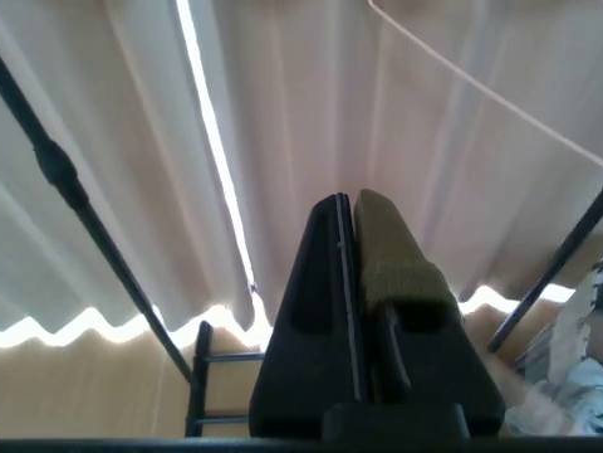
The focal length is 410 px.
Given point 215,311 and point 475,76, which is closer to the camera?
point 475,76

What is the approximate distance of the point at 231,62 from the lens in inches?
21.35

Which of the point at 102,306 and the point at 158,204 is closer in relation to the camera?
the point at 158,204

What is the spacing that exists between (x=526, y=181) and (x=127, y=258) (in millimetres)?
809

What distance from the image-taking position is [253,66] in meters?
0.548

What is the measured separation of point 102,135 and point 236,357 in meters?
0.702

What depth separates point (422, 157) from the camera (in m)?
0.681

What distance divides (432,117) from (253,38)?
0.957 feet

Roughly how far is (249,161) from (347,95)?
0.197m

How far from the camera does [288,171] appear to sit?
0.704m

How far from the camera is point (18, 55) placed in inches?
20.81

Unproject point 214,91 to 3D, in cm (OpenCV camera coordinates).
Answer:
(-12.1, -18.8, 57.4)

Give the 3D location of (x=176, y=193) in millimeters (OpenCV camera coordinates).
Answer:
(-220, -59, 733)

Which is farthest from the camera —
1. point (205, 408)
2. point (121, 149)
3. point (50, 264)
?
point (205, 408)

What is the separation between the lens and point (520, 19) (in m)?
0.520

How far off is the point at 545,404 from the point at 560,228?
411 mm

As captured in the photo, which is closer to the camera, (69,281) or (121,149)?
(121,149)

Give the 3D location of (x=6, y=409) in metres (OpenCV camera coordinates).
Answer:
(-0.758, 0.472, 1.079)

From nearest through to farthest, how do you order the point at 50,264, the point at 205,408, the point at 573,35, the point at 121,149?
1. the point at 573,35
2. the point at 121,149
3. the point at 50,264
4. the point at 205,408

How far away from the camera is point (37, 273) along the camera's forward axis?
36.68 inches

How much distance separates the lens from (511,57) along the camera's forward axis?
0.559 meters

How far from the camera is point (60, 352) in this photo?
1160 mm

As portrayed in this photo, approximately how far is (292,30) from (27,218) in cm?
60.2
